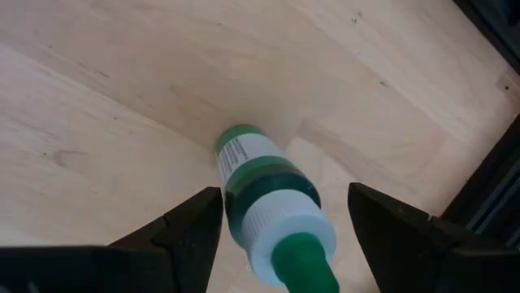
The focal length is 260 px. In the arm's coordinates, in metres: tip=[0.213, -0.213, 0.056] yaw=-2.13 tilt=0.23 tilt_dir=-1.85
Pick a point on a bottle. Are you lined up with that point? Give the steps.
Bottle: pixel (280, 226)
Where the gripper would land: (286, 192)
Error right in the image ≈ -0.012 m
Error up in the image ≈ 0.006 m, ignoring height (the point only appears below the landing spot because of the viewpoint)
Image right, in the arm's axes = (cos(yaw), sin(yaw)) = (cos(-2.13), sin(-2.13)) = (-0.531, -0.848)
Image up, in the arm's axes = (-sin(yaw), cos(yaw)) = (0.848, -0.531)
Move = error right × image right + error up × image up = -0.012 × (-0.531, -0.848) + 0.006 × (0.848, -0.531) = (0.011, 0.007) m
Target = tip + move = (0.213, -0.213) + (0.011, 0.007) = (0.224, -0.206) m
Length of the move = √(0.011² + 0.007²) = 0.013 m
Lined up (within 0.02 m)? 0.013 < 0.02, so yes
